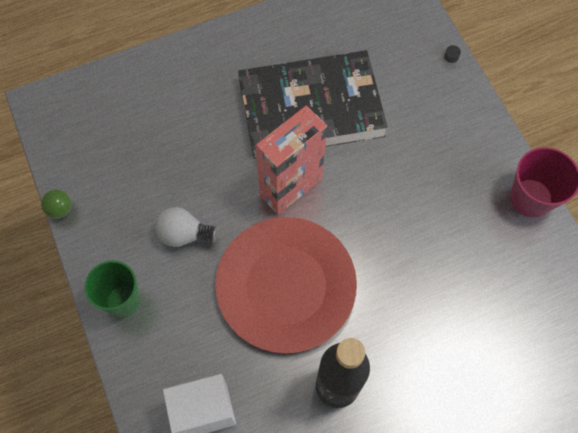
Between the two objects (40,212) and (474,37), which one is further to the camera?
(474,37)

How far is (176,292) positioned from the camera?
105.2cm

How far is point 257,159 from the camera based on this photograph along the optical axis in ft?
3.239

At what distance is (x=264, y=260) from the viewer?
1.066m

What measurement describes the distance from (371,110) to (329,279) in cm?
27.0

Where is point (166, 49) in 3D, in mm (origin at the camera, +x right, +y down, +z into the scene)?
(-199, -272, 1204)

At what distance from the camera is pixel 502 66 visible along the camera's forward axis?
214.5 centimetres

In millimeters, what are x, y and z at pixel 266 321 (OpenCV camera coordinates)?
(-31, 146, 1032)

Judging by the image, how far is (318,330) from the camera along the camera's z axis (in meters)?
1.020

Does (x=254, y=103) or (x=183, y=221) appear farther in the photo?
(x=254, y=103)

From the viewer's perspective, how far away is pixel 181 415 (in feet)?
2.971

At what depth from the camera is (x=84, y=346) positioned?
72.50 inches

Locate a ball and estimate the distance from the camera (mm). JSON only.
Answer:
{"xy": [55, 203], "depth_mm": 1059}

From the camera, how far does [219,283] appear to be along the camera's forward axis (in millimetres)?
1041

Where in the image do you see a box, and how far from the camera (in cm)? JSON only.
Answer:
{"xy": [291, 159], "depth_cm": 96.2}

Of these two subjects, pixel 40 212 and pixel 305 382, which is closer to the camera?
pixel 305 382

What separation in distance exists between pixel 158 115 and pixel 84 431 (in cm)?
94.9

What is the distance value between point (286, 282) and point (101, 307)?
0.258 metres

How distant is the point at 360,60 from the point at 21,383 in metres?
1.195
